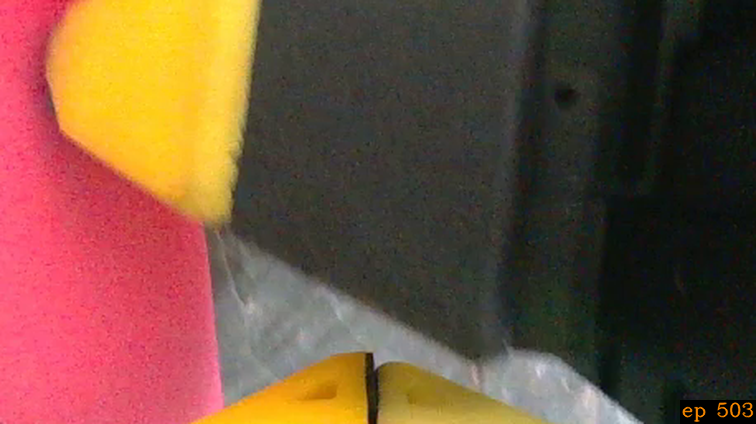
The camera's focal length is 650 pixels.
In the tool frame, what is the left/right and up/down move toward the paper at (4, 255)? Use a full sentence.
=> To line the gripper up with the paper at (4, 255), it should move 0.052 m left and 0.022 m up.
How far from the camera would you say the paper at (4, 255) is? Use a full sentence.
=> From the viewpoint of this photo, the paper at (4, 255) is 0.088 m away.
